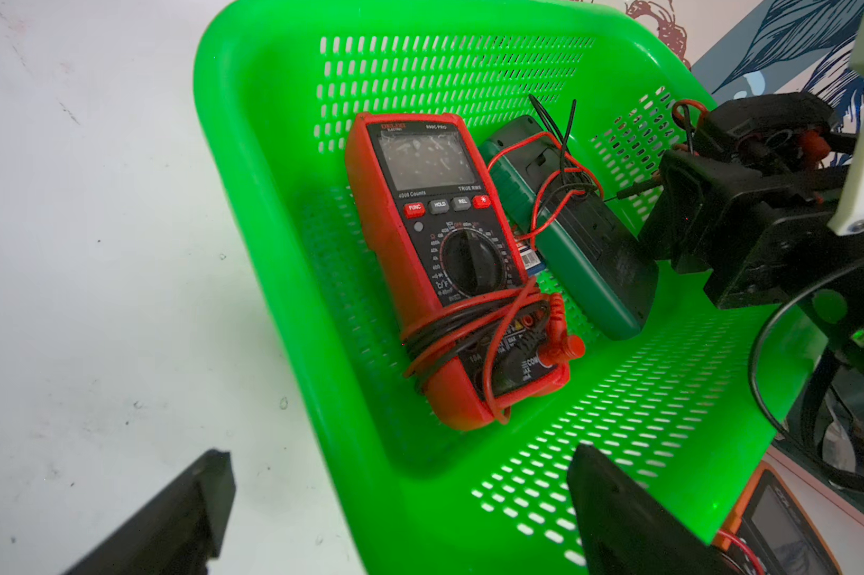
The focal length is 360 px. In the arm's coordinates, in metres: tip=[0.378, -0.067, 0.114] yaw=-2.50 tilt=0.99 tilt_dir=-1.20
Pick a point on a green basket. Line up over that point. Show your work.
Green basket: pixel (456, 504)
Where the gripper would land: (391, 461)
Error right in the picture ≈ 0.051 m
Error up in the picture ≈ -0.017 m
Picture right, in the arm's axes = (cos(yaw), sin(yaw)) = (cos(-2.50), sin(-2.50)) = (-0.801, -0.598)
Picture up, in the arm's axes = (-sin(yaw), cos(yaw)) = (0.598, -0.801)
Move = error right · picture right + error up · picture up = 0.051 · (-0.801, -0.598) + (-0.017) · (0.598, -0.801) = (-0.051, -0.017) m
New position = tip + move = (0.378, -0.067) + (-0.051, -0.017) = (0.327, -0.084) m
Distance to move = √((-0.051)² + (-0.017)²) = 0.054 m
Lined up before the move (within 0.02 m)? 0.054 ≥ 0.02, so no
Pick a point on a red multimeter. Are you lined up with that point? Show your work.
Red multimeter: pixel (438, 236)
Where the gripper would land: (391, 461)
Error right in the picture ≈ 0.039 m
Error up in the picture ≈ 0.098 m
Picture right, in the arm's axes = (cos(yaw), sin(yaw)) = (cos(-2.50), sin(-2.50)) = (-0.801, -0.598)
Picture up, in the arm's axes = (-sin(yaw), cos(yaw)) = (0.598, -0.801)
Move = error right · picture right + error up · picture up = 0.039 · (-0.801, -0.598) + 0.098 · (0.598, -0.801) = (0.027, -0.102) m
New position = tip + move = (0.378, -0.067) + (0.027, -0.102) = (0.405, -0.169) m
Distance to move = √(0.027² + (-0.102)²) = 0.106 m
Lined up (within 0.02 m)? 0.106 ≥ 0.02, so no
